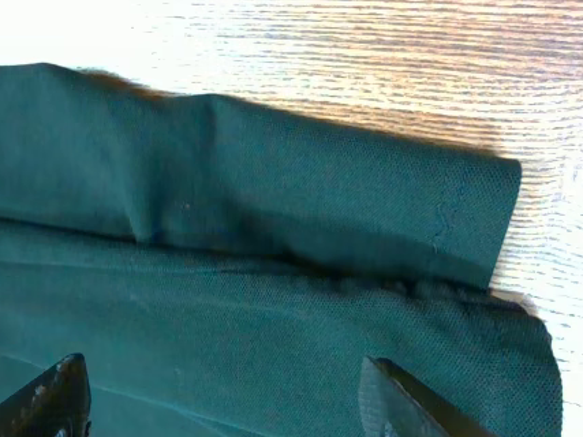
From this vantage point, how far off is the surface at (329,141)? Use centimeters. approx. 15.2 cm
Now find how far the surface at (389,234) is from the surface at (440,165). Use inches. approx. 1.1 in
